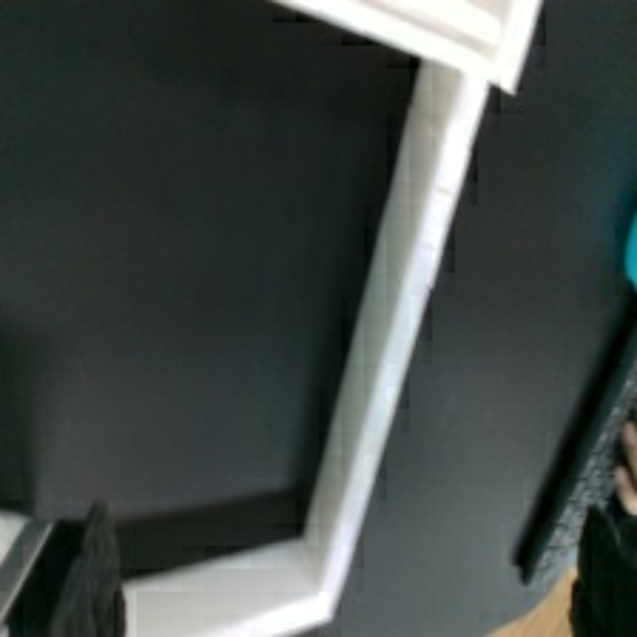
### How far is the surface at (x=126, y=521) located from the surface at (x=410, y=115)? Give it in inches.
Straight line: 8.4 in.

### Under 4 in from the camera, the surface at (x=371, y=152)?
no

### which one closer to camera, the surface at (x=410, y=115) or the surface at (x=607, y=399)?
It's the surface at (x=410, y=115).

